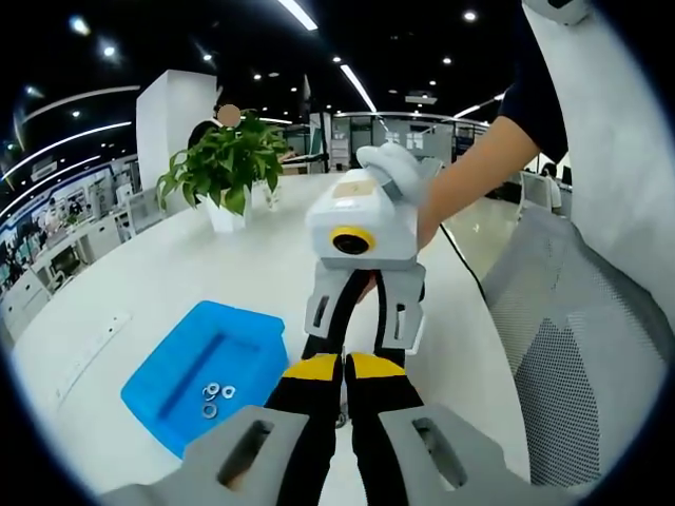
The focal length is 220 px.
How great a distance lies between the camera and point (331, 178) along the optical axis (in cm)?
139.3

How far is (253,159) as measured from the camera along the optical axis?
0.494m

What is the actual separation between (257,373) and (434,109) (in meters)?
6.483

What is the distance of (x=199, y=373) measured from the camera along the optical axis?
0.612 ft

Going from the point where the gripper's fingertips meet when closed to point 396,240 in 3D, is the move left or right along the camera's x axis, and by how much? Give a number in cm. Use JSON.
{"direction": "right", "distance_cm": 3.0}

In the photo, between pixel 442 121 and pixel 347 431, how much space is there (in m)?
6.571

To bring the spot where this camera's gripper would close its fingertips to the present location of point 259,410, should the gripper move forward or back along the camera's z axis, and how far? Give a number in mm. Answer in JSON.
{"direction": "back", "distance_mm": 62}

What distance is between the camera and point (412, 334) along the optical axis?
0.142 m

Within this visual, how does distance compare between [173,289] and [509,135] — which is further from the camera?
[173,289]

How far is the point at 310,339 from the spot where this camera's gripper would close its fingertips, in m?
0.062

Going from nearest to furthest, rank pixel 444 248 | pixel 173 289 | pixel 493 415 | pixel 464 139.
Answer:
pixel 493 415 → pixel 173 289 → pixel 444 248 → pixel 464 139

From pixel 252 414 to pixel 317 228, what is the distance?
0.108 m

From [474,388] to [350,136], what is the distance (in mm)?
6130

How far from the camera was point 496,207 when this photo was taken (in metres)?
3.975

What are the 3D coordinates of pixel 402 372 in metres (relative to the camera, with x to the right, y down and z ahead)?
(0.026, 0.051, 0.083)

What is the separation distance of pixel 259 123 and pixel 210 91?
341.7 centimetres

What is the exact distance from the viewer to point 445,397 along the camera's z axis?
0.164m

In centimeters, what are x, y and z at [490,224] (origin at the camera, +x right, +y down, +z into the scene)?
(246.5, -49.4, 307.9)

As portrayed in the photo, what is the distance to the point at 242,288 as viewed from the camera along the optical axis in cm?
34.3

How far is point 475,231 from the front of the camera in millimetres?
2824

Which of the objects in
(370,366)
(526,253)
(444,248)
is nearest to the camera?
(370,366)

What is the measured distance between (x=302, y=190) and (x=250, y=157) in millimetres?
592

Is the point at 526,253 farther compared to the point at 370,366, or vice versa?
the point at 526,253

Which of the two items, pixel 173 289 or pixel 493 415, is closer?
pixel 493 415

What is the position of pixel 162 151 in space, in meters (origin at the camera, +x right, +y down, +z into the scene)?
(-2.381, -1.363, 2.003)

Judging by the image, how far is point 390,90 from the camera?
4.139m

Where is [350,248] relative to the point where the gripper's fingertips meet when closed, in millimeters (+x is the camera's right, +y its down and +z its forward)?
(2, -62, 25)
